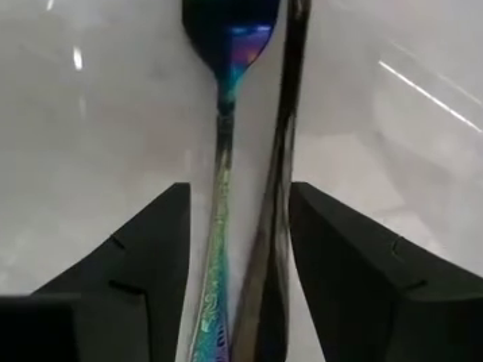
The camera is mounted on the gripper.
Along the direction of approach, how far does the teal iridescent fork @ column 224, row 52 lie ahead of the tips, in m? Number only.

0.012

